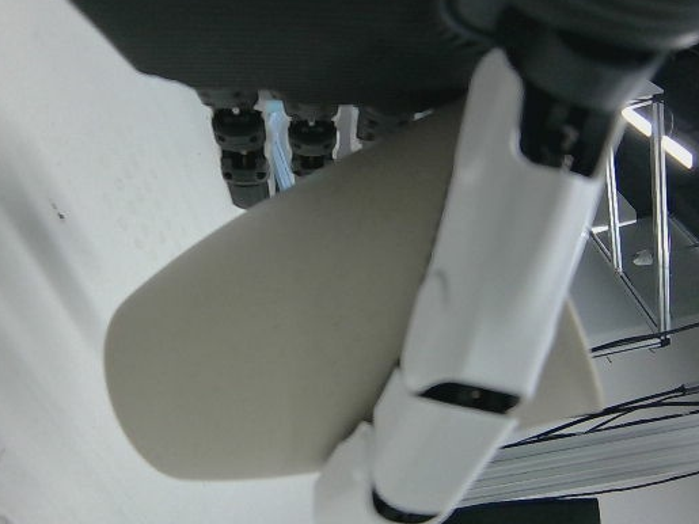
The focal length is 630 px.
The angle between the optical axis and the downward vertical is 82 degrees.
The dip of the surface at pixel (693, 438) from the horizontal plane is 90 degrees.
